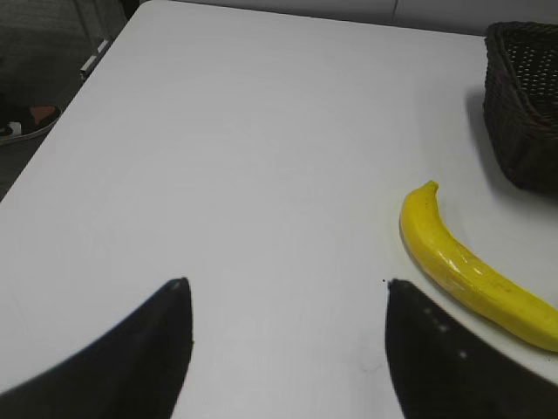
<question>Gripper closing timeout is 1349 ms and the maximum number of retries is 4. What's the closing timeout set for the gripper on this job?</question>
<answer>The gripper closing timeout is 1349 ms.</answer>
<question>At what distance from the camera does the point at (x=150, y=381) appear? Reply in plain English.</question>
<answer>About 8.9 centimeters from the camera.</answer>
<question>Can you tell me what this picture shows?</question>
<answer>A yellow banana lies on a white tabletop near a dark woven-looking basket, with two dark, blurry gripper fingers at the bottom edge.</answer>
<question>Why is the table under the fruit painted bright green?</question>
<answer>It isn't green; the tabletop is white.</answer>
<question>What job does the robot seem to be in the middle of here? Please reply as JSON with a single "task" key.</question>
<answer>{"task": "possibly picking up the banana, perhaps to put it in the dark basket"}</answer>
